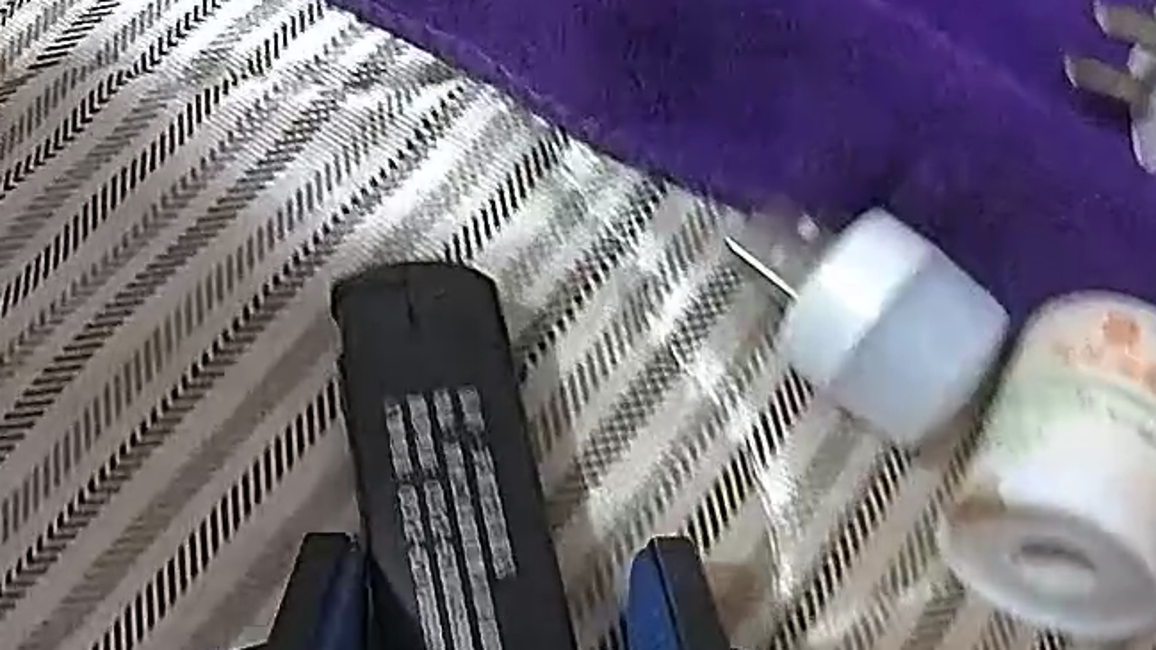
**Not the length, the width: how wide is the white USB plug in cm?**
2.2 cm.

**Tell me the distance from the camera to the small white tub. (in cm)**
10.4 cm.

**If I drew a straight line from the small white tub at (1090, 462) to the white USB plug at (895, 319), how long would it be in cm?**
2.8 cm.

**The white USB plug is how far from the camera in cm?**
12.0 cm.

